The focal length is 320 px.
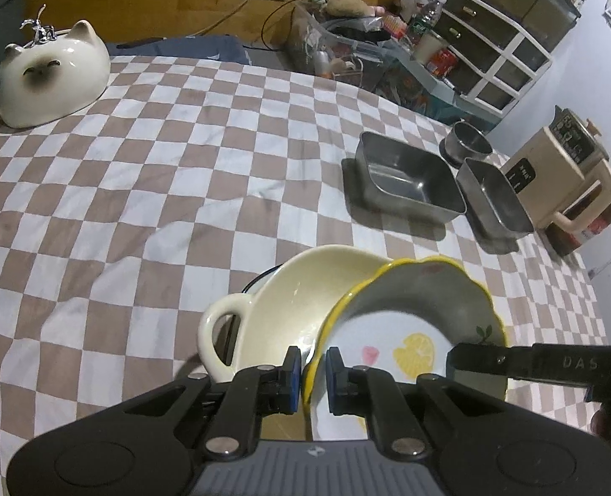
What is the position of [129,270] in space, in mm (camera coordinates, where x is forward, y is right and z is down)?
(222, -140, 15)

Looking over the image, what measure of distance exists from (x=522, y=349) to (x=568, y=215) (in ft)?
1.568

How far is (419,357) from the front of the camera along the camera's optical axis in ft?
0.585

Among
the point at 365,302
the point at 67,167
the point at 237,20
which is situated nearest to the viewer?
the point at 365,302

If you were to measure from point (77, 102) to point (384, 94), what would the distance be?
84.6 cm

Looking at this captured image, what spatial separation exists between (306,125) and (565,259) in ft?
1.783

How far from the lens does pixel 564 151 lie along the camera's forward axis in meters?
0.361

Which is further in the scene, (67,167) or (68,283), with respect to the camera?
(67,167)

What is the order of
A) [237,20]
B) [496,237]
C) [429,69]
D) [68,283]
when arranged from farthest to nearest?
[237,20], [429,69], [496,237], [68,283]

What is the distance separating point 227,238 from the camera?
0.268 m

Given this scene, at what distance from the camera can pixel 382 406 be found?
72 mm

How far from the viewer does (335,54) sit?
2.525ft

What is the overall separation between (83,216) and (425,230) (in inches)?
14.39

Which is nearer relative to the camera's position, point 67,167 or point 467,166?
point 67,167

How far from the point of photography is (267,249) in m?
0.275

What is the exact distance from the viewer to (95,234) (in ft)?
0.758

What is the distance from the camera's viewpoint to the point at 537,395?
10.85 inches

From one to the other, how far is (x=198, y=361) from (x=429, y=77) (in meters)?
0.840

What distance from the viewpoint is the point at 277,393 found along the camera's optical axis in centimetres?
9.5

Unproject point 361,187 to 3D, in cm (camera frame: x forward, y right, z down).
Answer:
(33.2, 6.0, -6.6)

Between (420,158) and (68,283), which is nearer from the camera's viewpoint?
(68,283)

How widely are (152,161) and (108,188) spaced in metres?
0.054

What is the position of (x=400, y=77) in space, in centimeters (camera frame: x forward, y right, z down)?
(80.7, 27.3, -51.4)
